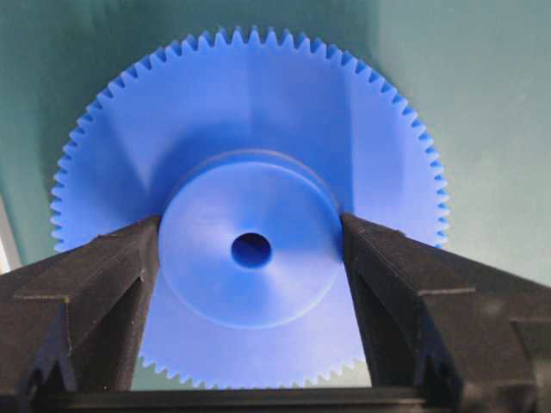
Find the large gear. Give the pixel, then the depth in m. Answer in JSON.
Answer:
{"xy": [250, 129], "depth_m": 0.156}

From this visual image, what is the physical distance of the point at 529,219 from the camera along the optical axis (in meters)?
0.189

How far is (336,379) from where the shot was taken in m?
0.212

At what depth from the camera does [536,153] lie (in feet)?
0.588

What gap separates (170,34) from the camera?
16.2 cm

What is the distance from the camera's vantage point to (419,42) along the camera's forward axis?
165 millimetres

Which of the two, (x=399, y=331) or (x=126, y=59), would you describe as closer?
(x=399, y=331)

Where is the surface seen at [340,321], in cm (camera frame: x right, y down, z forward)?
(2.4, 3.8, 17.6)

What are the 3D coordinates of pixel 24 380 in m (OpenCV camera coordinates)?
(-0.037, 0.027, 0.083)

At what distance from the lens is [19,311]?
93 mm

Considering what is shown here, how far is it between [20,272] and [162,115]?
0.202 feet

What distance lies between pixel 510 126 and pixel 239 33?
0.092 m

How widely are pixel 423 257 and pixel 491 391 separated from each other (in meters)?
0.046

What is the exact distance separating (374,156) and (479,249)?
6.2cm

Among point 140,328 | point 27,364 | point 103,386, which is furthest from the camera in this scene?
point 140,328

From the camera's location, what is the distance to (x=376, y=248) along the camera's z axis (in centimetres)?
12.7

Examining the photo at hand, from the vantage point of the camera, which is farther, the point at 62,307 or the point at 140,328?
the point at 140,328

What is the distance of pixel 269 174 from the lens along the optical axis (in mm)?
151
